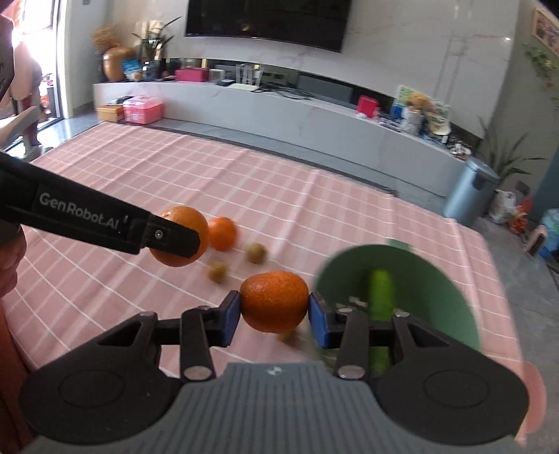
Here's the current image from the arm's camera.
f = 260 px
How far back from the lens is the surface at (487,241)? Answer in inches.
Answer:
48.2 in
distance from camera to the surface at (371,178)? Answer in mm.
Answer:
1495 mm
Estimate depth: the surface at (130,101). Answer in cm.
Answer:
163.0 cm
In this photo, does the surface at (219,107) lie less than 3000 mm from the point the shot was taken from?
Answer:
yes
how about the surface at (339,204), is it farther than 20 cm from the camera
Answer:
yes
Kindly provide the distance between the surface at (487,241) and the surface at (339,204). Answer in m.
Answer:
1.411 m
